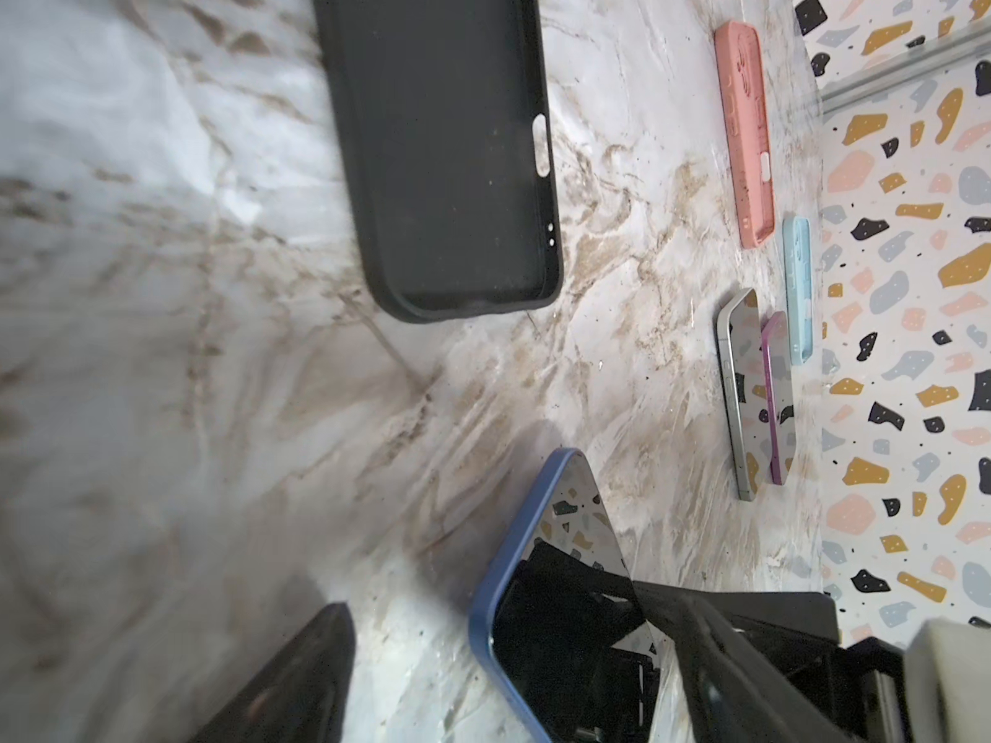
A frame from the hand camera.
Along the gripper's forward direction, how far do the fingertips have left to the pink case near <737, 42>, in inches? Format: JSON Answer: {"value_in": 13.0}
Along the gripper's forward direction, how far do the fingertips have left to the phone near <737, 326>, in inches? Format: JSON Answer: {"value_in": 8.5}
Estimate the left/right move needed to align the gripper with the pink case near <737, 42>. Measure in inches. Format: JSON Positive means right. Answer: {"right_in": 6.8}
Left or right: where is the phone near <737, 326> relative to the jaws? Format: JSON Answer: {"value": "right"}
